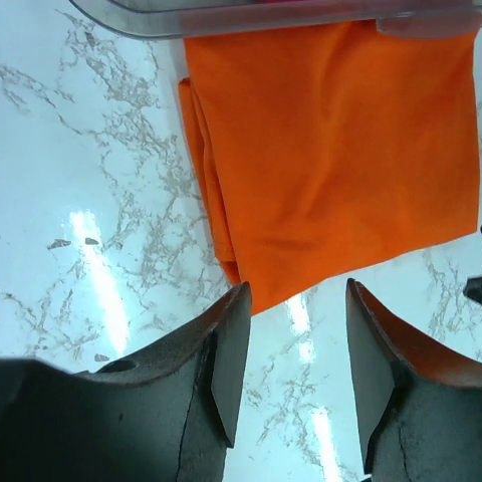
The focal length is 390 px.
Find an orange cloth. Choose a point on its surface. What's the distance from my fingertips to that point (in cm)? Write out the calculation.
Where the fingertips would meet: at (296, 291), depth ≈ 14.9 cm
Orange cloth: at (331, 133), depth ≈ 28.9 cm
Forward = object depth − fingertip depth = 28.9 − 14.9 = 14.0 cm
Right of the fingertips ≈ 2.5 cm
Down from the fingertips ≈ -9.9 cm
Straight-line distance = √(forward² + right² + down²) = √(14.0² + 2.5² + (-9.9)²) = 17.3 cm
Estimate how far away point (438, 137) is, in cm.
32.2
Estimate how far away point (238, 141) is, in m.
0.27
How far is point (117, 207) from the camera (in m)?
0.28
